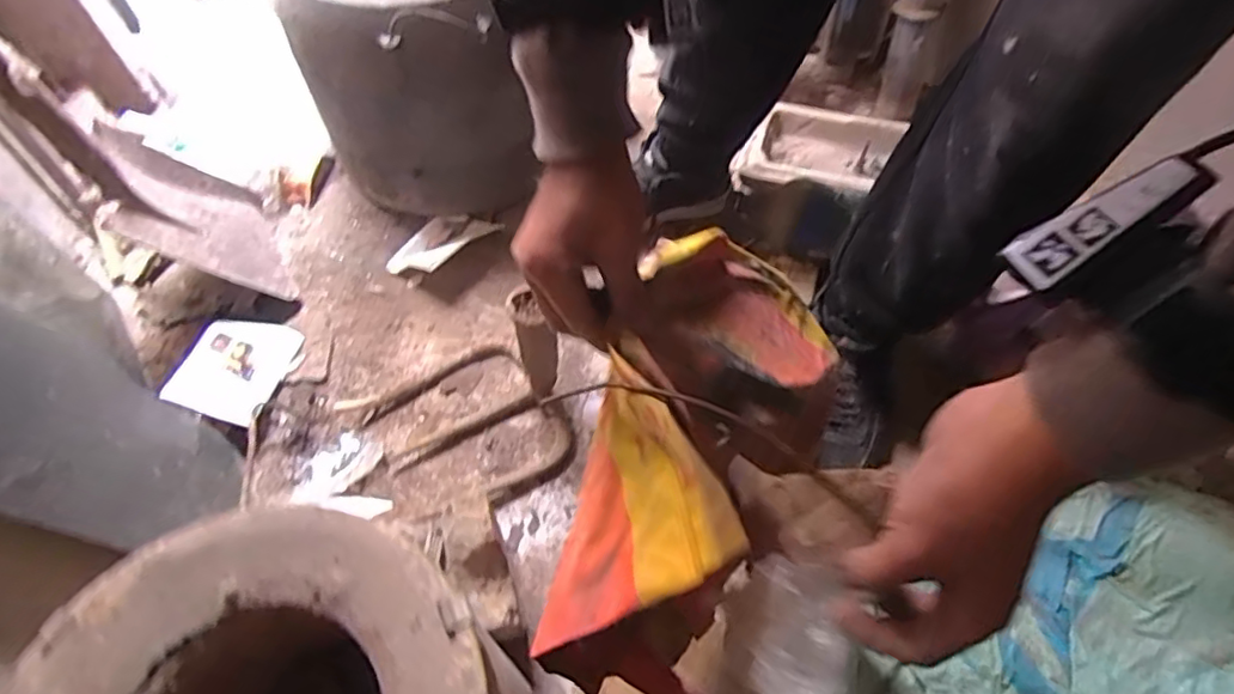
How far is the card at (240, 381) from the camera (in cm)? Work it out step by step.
Opposite edges: (159, 397), (303, 336)
True span ≈ 19.2 cm
Span in pixels = √((303 - 159)² + (397 - 336)²) = 156 px
Focal length ≈ 680 px
Depth = focal length · true span / span in pixels = 680 · 19.2 / 156 = 83.7 cm
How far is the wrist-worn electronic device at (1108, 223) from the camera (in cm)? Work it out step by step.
Opposite edges: (1014, 277), (1198, 161)
True span ≈ 8.4 cm
Span in pixels = √((1198 - 1014)² + (277 - 161)²) = 218 px
Depth = focal length · true span / span in pixels = 680 · 8.4 / 218 = 26.2 cm
